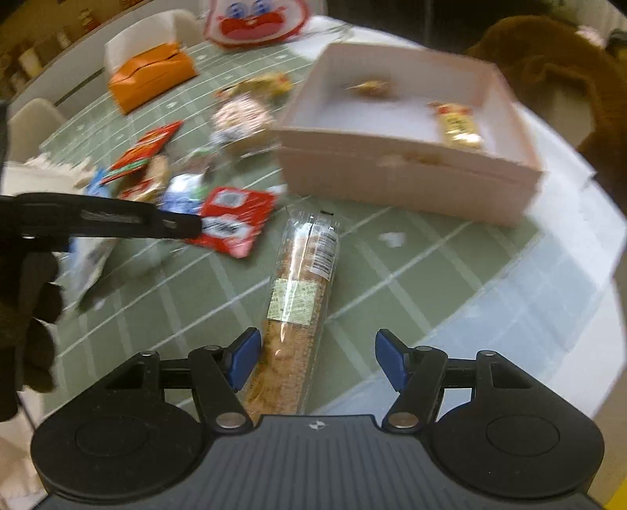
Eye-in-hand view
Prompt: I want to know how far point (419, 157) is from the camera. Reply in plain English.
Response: Maybe 178 mm.

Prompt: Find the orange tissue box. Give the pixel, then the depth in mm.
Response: (151, 81), 371 mm

